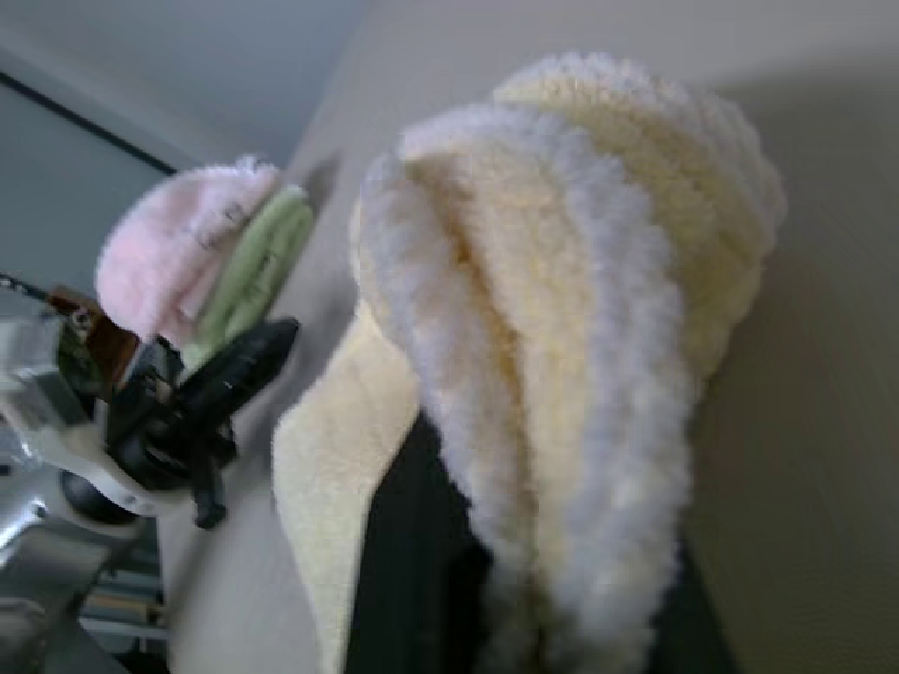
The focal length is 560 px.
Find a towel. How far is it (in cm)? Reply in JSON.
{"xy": [163, 256], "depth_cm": 41.6}
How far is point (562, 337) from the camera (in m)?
0.059
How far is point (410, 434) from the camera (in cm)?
6.6
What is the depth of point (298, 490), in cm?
14.3
